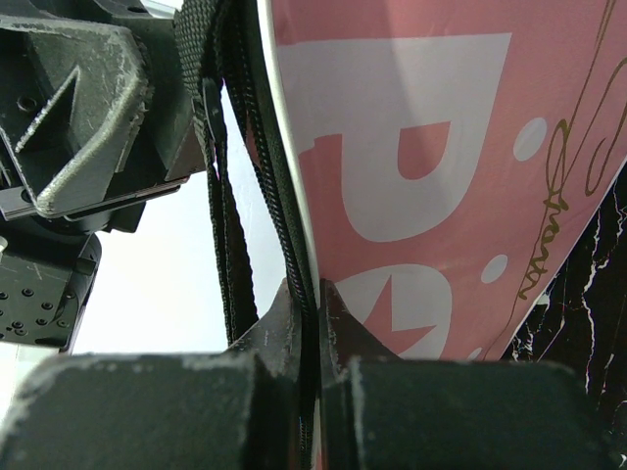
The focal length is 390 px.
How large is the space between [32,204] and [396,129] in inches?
5.56

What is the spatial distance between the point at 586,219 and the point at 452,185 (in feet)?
0.381

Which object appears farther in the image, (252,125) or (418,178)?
(418,178)

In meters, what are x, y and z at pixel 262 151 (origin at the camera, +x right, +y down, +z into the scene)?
(-0.014, -0.023, 0.099)

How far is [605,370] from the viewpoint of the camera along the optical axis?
214 millimetres

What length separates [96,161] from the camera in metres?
0.120

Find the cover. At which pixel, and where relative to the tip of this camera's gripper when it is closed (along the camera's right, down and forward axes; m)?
(421, 147), offset (0.046, -0.058, 0.011)

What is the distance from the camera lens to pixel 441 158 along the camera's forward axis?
0.551 feet

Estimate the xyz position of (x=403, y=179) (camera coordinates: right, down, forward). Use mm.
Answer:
(37, -26, 165)

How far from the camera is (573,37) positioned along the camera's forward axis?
6.49 inches

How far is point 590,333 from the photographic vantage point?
0.739ft

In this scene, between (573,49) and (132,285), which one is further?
(132,285)

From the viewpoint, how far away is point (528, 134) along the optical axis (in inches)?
7.22

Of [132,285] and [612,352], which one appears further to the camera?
[132,285]

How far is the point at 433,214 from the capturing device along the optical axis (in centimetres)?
18.3

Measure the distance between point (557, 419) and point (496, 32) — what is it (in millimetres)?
160

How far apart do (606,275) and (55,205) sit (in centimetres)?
27.6

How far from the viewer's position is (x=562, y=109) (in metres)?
0.184
